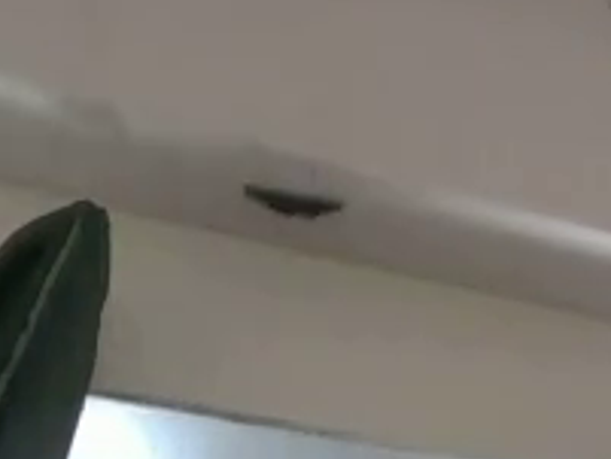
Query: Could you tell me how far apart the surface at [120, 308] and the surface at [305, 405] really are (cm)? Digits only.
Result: 2.8
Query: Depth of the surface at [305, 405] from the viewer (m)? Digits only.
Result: 0.130
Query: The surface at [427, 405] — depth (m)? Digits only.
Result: 0.136
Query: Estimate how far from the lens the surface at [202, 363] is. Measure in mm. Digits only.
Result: 131
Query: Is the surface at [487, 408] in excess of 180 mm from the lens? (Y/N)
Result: N.
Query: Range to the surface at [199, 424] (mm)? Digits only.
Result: 127
